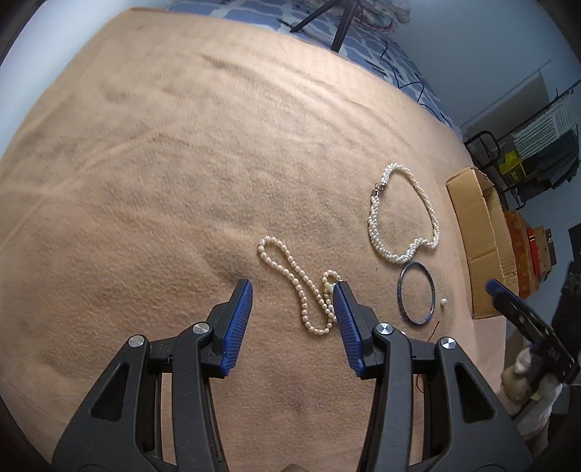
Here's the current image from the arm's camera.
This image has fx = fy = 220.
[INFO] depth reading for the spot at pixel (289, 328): 14.6 centimetres
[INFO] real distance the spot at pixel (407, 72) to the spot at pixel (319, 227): 89.1 centimetres
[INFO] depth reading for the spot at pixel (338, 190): 20.7 centimetres
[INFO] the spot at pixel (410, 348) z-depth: 6.4 centimetres
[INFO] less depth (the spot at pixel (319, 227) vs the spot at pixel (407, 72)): the spot at pixel (319, 227)
